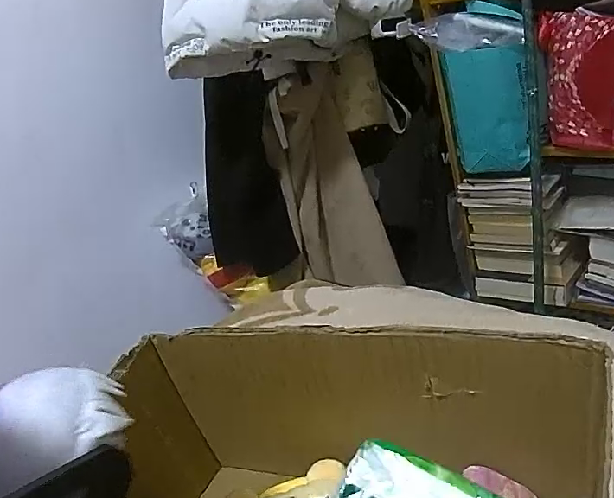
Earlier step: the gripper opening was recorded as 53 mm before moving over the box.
Depth of the spot at pixel column 301, row 95 from the viewer? Use m.
1.074 m
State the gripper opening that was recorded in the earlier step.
The recorded gripper opening was 53 mm.
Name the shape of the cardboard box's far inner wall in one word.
Rectangular
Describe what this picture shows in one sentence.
An open cardboard box with a few items inside stands in front of hanging clothes and a shelf stacked with books and bags, with a white furry object at the left edge.
